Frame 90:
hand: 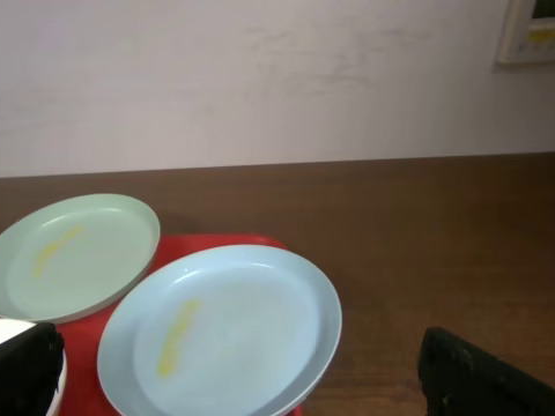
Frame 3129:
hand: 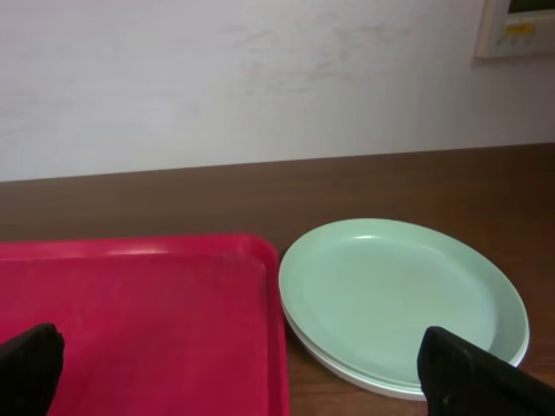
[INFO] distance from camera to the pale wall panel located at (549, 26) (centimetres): 55.0
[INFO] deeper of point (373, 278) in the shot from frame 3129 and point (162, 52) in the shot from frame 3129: point (162, 52) in the shot from frame 3129
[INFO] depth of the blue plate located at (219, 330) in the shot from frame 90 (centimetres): 30.6
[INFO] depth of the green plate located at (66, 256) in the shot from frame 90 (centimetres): 39.1
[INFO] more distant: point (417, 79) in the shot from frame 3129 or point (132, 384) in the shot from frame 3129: point (417, 79) in the shot from frame 3129
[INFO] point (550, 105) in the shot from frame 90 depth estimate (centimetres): 61.7
